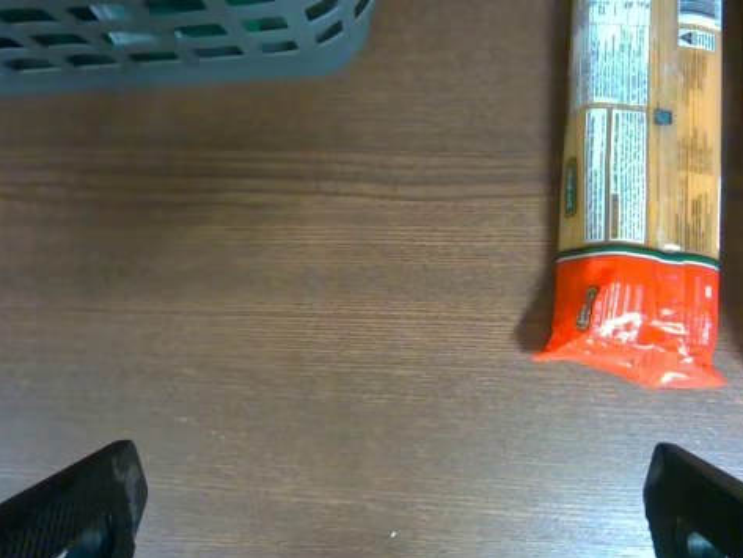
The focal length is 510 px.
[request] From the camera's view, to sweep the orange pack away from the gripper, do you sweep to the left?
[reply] No.
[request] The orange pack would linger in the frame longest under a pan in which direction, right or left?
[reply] Right.
